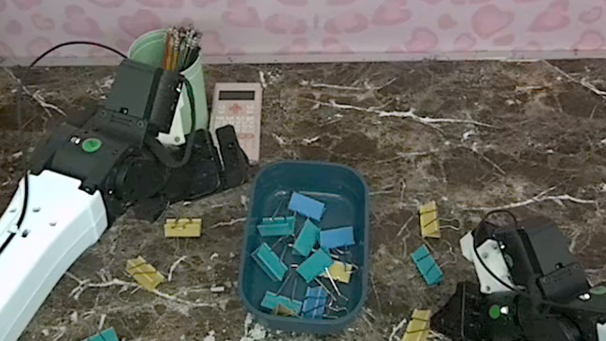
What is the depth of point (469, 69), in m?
1.222
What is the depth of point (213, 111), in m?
1.150
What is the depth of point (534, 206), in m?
1.043
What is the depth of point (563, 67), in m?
1.222
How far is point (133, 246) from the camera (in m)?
1.002
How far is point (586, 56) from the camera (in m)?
1.246
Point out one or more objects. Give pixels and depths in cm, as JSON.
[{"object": "teal binder clip", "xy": [432, 271], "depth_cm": 95.9}]
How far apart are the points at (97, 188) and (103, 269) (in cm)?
47.5
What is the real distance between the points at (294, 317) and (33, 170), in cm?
45.3
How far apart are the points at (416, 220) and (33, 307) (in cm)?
64.1
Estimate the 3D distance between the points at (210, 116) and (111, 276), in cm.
30.1
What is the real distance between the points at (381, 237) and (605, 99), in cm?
47.8
